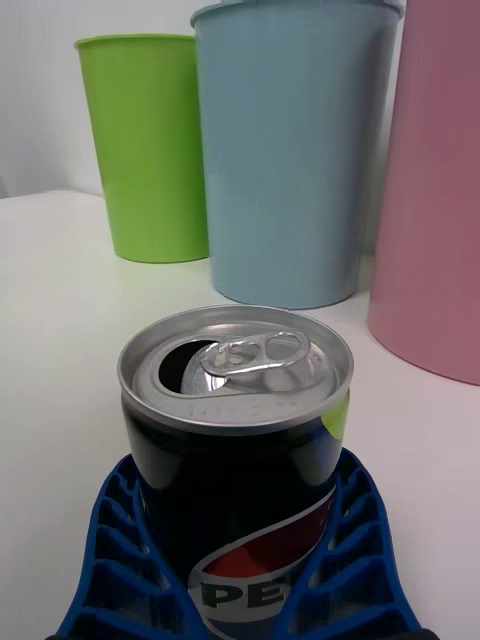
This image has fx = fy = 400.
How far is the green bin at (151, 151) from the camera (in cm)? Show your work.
Actual span: about 22.1 cm
Opposite edges: (134, 35), (149, 262)
Apparent span = sqrt((149 - 134)^2 + (262 - 35)^2) = 227 px
Distance = focal length * actual span / apparent span = 400 * 22.1 / 227 = 38.9 cm
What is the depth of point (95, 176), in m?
0.839
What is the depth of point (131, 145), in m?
0.403
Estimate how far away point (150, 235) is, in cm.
44.9
